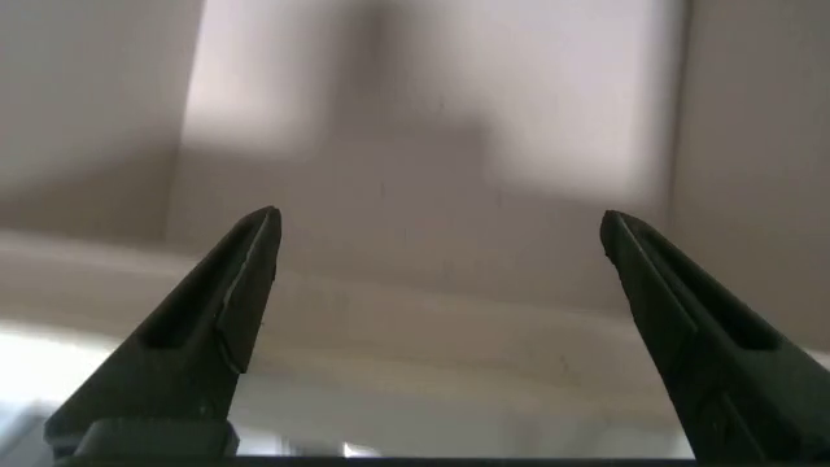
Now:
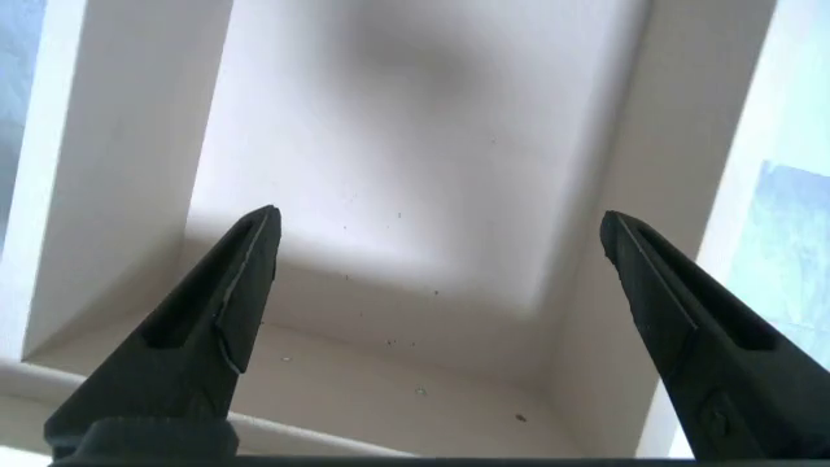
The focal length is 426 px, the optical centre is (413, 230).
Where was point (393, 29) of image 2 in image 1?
[376, 146]
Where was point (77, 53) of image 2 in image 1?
out of view
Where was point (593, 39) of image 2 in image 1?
[623, 129]
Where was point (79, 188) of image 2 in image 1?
out of view
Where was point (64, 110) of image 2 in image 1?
out of view
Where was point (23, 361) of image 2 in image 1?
out of view
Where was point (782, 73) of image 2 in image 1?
out of view
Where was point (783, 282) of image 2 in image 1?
out of view
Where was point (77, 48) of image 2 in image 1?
out of view
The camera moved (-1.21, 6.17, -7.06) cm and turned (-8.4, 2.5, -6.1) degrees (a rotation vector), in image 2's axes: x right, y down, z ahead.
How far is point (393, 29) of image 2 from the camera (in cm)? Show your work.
Same point in image 1: (376, 146)
Lens distortion: small
With the camera's turn undone = (376, 146) rotated by (8.4, -2.5, 6.1) degrees = (368, 74)
Parallax in y = 74 - 29 = 45 px
Pixels from centre = 74 - 230 = -156 px
Depth = (focal length * move down - pixels from centre * move ahead) / parallax = (426 * 6.17 - (-156) * (-7.06)) / 45 = (2628.42 - 1101.36) / 45 = 1527.06 / 45 = 33.9 cm
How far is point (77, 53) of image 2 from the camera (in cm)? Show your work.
Same point in image 1: out of view, so can't triangulate
Depth by eye: about 20.3 cm
